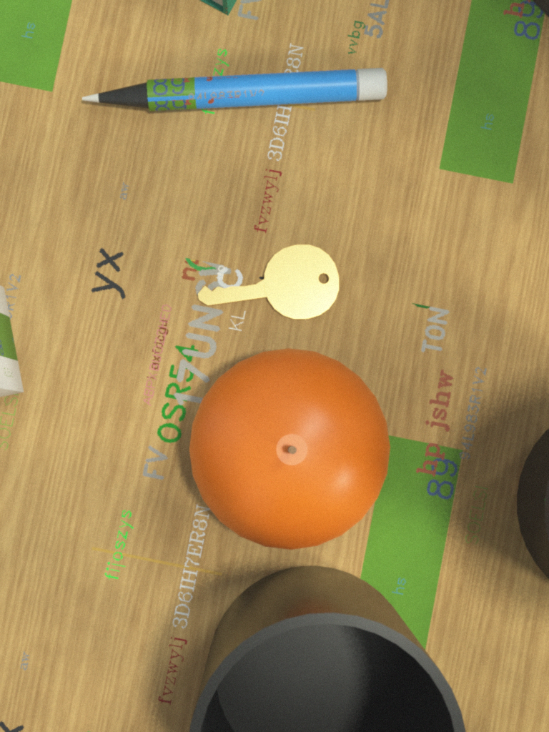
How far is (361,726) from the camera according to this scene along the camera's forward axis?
386mm

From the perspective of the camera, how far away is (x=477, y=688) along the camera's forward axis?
392 mm

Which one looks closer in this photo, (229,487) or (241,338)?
(229,487)

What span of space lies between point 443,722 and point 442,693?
24 mm

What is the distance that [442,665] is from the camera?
392 mm

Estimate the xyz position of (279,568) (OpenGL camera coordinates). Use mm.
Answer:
(2, -74, -394)

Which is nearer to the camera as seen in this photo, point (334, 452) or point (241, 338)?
point (334, 452)

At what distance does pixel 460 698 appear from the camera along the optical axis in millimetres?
391

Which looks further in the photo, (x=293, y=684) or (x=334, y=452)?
(x=293, y=684)

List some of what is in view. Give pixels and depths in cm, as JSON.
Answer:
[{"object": "marker", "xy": [250, 90], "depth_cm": 39.3}]

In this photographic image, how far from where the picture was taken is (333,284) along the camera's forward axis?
397 mm

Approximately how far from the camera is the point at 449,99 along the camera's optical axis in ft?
1.329

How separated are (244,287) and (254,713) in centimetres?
15.4

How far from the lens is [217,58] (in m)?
0.405

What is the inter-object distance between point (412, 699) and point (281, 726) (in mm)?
50

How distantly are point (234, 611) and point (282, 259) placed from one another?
0.128 meters

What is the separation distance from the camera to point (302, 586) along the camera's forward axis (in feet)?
1.122

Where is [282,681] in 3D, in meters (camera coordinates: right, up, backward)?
(0.003, -0.114, -0.387)
